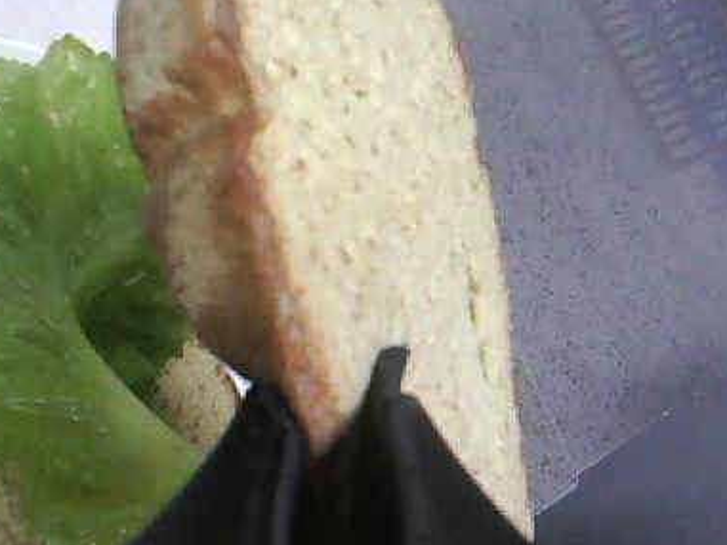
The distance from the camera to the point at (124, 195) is 25.7 cm.
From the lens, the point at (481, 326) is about 15.6 cm away.
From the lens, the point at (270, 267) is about 10.7 cm away.
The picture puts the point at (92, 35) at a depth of 32.2 cm.
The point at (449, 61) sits 15.7 cm from the camera.
